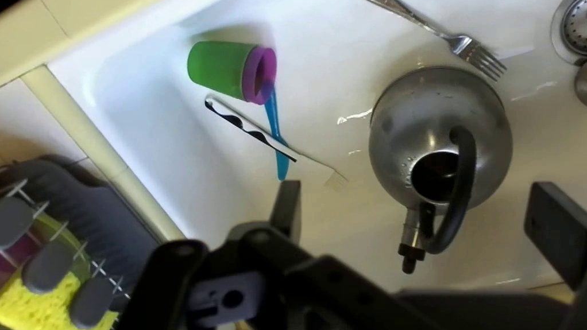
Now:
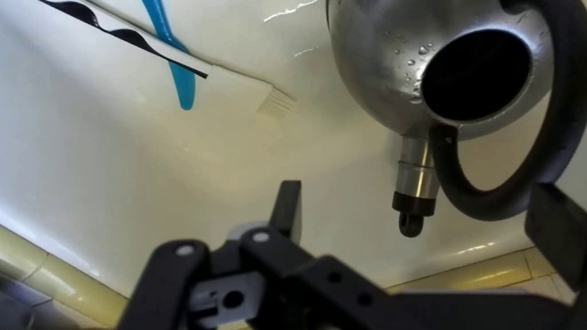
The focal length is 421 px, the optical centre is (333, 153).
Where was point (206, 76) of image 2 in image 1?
[296, 161]
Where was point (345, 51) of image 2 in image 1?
[374, 154]
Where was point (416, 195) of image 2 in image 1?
[412, 246]
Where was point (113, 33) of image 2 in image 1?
[249, 132]
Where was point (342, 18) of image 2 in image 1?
[375, 136]
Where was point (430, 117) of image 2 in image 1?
[418, 197]
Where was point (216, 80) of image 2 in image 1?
[301, 164]
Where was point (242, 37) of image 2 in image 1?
[319, 140]
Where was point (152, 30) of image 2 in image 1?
[270, 133]
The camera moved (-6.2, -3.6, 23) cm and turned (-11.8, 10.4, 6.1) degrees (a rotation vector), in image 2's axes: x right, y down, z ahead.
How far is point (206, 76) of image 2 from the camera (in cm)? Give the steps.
Same point in image 1: (296, 161)
Lens distortion: small
With the camera's turn undone = (296, 161) rotated by (11.8, -10.4, -6.1) degrees = (212, 80)
Parallax in x = 212 - 206 = 6 px, too small to triangulate
Depth ≈ 39.9 cm
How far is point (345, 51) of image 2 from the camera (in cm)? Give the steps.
Same point in image 1: (374, 154)
Lens distortion: small
With the camera's turn undone = (374, 154) rotated by (11.8, -10.4, -6.1) degrees = (292, 66)
Parallax in x = 292 - 345 = -53 px
Pixels from centre = 292 - 333 = -41 px
Depth = (focal length · move right - pixels from centre · move ahead) / parallax = (421 · (-6.2) - (-41) · 23) / (-53) = (-2610.2 - (-943)) / (-53) = -1667.2 / (-53) = 31.5 cm
